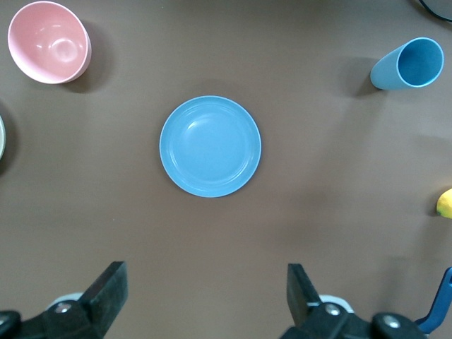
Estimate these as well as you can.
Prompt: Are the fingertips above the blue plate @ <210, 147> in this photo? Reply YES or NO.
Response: NO.

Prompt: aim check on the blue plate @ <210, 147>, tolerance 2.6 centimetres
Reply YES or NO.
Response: NO

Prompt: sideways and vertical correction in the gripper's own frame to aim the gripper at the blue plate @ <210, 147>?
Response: It's 20 millimetres left and 60 millimetres up in the gripper's frame.

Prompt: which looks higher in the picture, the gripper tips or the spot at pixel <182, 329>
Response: In the picture, the gripper tips appear higher than the spot at pixel <182, 329>.

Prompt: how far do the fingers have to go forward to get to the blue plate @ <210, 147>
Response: 400 millimetres more.

